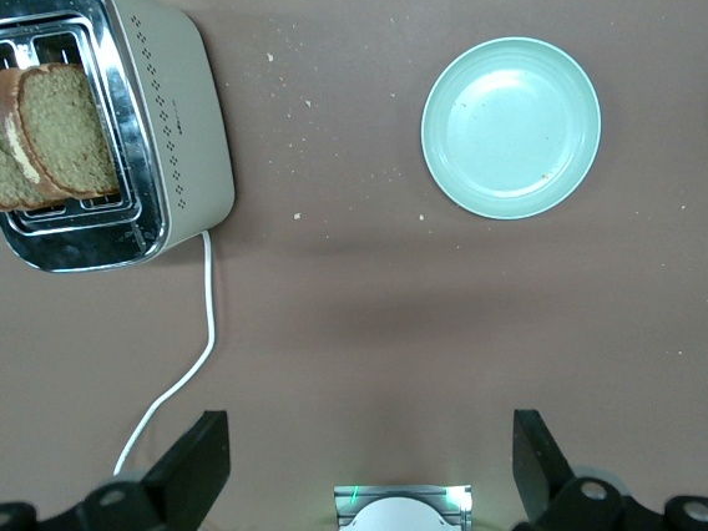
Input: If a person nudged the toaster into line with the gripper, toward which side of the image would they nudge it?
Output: Right.
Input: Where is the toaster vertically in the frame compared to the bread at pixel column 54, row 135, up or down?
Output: Up.
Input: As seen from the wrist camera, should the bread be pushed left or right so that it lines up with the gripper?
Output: Right.
